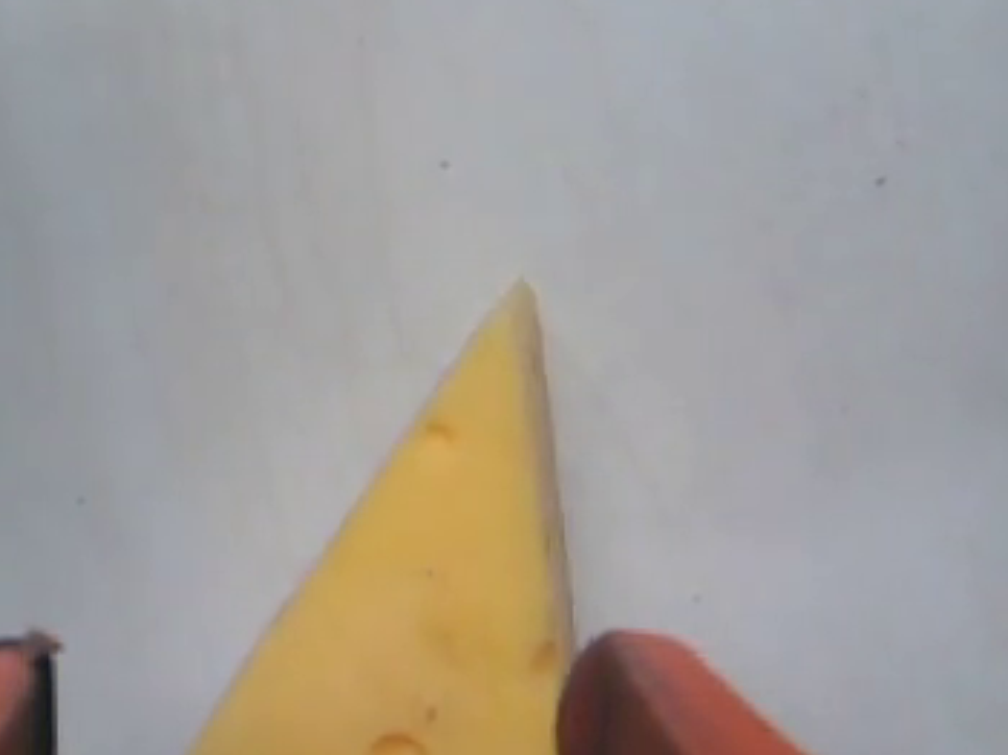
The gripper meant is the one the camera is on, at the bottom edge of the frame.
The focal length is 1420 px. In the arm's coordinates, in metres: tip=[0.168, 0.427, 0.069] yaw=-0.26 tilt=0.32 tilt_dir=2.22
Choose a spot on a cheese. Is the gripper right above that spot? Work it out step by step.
Cheese: pixel (427, 626)
Going straight down, the gripper lands at: (417, 582)
Offset right in the image ~ 0.003 m
Offset up in the image ~ -0.006 m
Image right, in the arm's axes = (cos(yaw), sin(yaw)) = (cos(-0.26), sin(-0.26)) = (0.966, -0.257)
Image up, in the arm's axes = (-sin(yaw), cos(yaw)) = (0.257, 0.966)
Move = offset right * image right + offset up * image up = 0.003 * (0.966, -0.257) + (-0.006) * (0.257, 0.966) = (0.001, -0.007) m
Goal = tip + move = (0.168, 0.427) + (0.001, -0.007) = (0.169, 0.420) m
Distance to move = sqrt(0.001**2 + (-0.007)**2) = 0.007 m
Lined up (within 0.02 m)? 0.007 < 0.02, so yes
